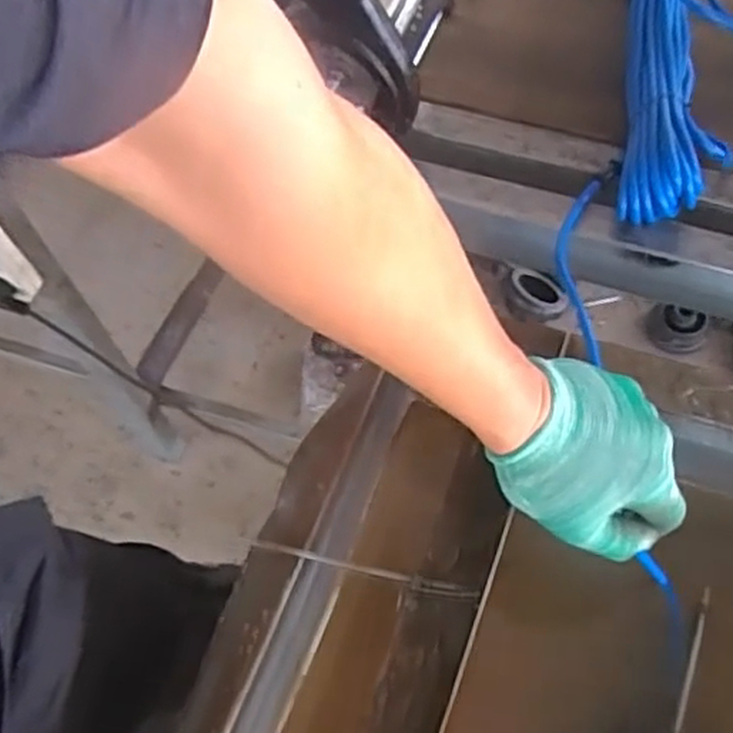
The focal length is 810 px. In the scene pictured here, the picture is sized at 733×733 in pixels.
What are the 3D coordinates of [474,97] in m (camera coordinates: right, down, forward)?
(0.096, -0.230, 0.717)

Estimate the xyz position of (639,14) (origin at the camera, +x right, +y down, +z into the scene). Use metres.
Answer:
(0.235, -0.300, 0.695)

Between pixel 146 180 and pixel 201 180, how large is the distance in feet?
0.067

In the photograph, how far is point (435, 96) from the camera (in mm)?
721

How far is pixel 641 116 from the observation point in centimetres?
61.5

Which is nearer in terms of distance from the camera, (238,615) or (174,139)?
(174,139)

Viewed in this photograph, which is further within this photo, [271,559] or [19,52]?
[271,559]

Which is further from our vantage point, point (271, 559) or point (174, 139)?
point (271, 559)

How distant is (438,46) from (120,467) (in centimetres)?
99.4

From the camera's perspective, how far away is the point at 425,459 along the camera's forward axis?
682 millimetres

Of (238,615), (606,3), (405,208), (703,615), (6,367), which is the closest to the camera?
(405,208)

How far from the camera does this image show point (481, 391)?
0.397 m

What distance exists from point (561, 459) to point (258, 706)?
247 millimetres

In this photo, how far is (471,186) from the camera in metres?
0.654

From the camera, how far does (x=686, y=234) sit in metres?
0.602

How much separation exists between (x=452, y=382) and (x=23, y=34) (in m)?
0.223

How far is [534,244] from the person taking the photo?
642 mm

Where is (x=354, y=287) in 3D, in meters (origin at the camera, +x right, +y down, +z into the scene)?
(-0.003, -0.031, 0.331)

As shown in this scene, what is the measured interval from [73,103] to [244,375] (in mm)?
1302

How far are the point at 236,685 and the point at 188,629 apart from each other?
13.2 centimetres

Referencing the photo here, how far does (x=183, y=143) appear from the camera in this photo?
286 millimetres

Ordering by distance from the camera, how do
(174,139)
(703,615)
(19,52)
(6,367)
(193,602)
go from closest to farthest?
1. (19,52)
2. (174,139)
3. (703,615)
4. (193,602)
5. (6,367)

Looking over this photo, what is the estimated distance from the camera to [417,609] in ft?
1.590
